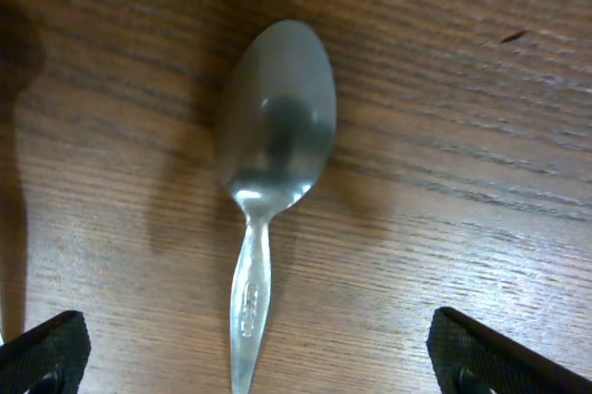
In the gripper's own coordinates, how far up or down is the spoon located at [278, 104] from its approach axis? 5.6cm up
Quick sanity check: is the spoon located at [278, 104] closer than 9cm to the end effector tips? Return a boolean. True
